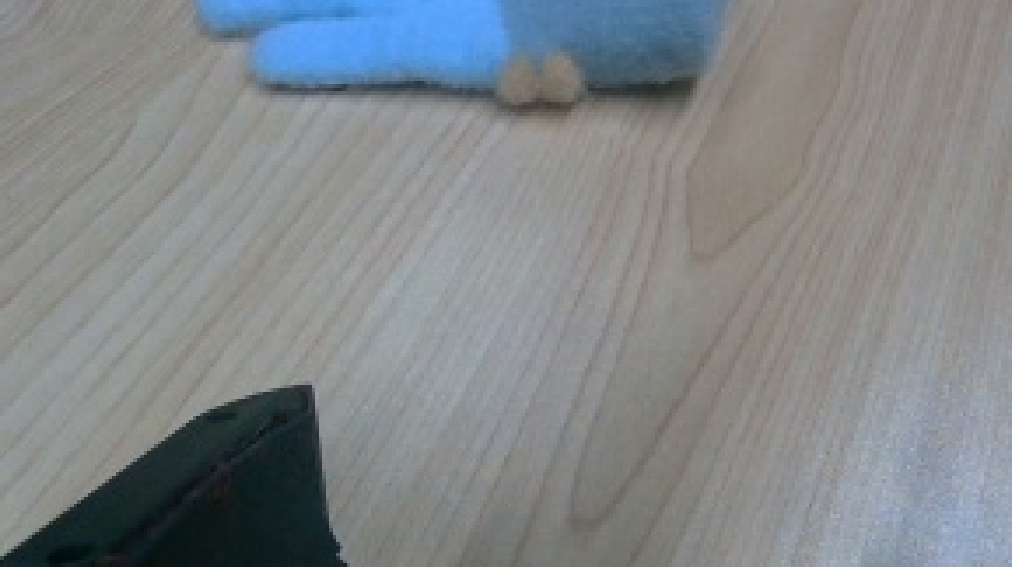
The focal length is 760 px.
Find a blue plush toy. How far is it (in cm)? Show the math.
Position in the image: (534, 36)
Opposite edges: (257, 40), (716, 40)
Apparent size = 716 - 257 = 459 px
Real size ≈ 10.4 cm
Distance = focal length * real size / apparent size = 760 * 10.4 / 459 = 17.2 cm
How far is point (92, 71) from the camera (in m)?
0.178
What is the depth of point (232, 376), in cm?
13.4
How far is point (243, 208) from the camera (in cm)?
15.5
